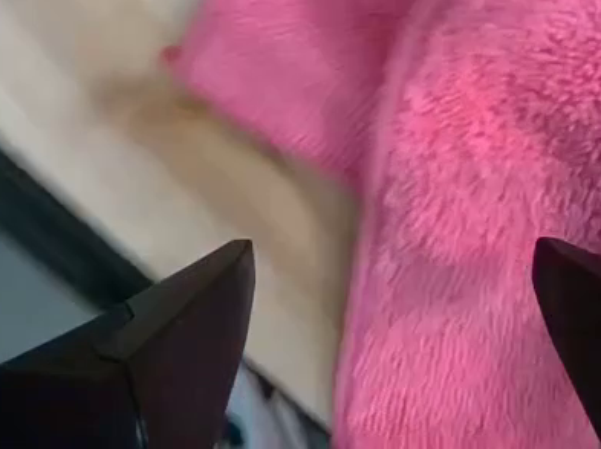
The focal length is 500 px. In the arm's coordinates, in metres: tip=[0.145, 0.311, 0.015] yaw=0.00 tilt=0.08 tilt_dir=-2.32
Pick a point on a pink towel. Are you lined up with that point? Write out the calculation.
Pink towel: pixel (539, 61)
Where the gripper would land: (394, 221)
Offset right in the picture ≈ 0.031 m
Offset up in the picture ≈ 0.040 m
Picture right, in the arm's axes = (cos(yaw), sin(yaw)) = (cos(0.00), sin(0.00)) = (1.000, 0.000)
Picture up, in the arm's axes = (-sin(yaw), cos(yaw)) = (0.000, 1.000)
Move = offset right × picture right + offset up × picture up = 0.031 × (1.000, 0.000) + 0.040 × (0.000, 1.000) = (0.031, 0.040) m
Goal = tip + move = (0.145, 0.311) + (0.031, 0.040) = (0.176, 0.351) m
Distance to move = √(0.031² + 0.040²) = 0.051 m
Lined up (within 0.02 m)? 0.051 ≥ 0.02, so no
